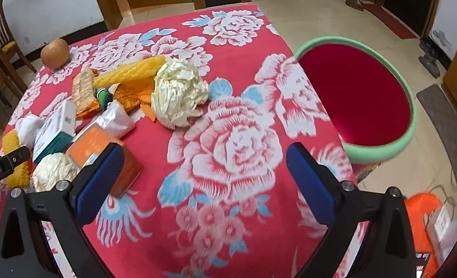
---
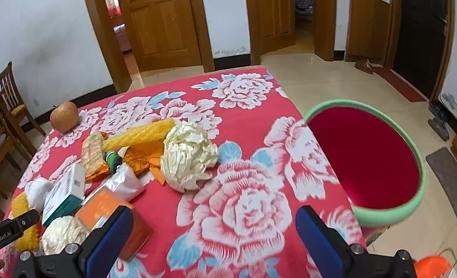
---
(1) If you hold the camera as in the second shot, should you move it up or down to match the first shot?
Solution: down
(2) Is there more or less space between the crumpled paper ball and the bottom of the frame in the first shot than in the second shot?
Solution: more
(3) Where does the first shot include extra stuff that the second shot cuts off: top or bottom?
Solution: bottom
